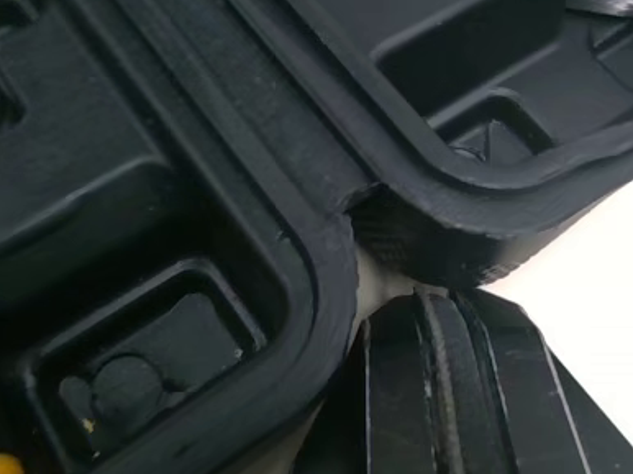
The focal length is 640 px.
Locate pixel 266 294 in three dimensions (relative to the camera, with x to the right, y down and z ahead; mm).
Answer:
(-6, 7, 78)

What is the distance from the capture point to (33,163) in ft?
0.29

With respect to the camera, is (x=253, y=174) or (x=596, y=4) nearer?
(x=253, y=174)

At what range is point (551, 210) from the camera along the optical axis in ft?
0.25

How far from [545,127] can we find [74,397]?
0.08 metres

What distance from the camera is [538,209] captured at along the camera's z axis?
0.254 ft

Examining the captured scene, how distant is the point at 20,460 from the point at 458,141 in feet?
0.24

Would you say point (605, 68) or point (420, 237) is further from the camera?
point (605, 68)

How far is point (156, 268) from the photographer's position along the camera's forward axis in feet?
0.30

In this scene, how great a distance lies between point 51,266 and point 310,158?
0.04m

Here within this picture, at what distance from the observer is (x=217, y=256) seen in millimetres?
87

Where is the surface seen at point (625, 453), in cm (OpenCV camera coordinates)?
(3.0, 2.1, 5.9)

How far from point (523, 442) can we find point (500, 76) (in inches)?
2.51

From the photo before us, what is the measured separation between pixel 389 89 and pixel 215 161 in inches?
0.95

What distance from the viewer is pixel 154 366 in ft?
0.28

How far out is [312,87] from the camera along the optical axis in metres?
0.08

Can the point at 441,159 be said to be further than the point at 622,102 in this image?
No

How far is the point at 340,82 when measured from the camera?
8.6 cm

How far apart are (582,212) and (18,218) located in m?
0.07

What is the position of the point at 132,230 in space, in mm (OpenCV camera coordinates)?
(-24, -1, 88)

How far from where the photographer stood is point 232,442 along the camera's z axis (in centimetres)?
6.5
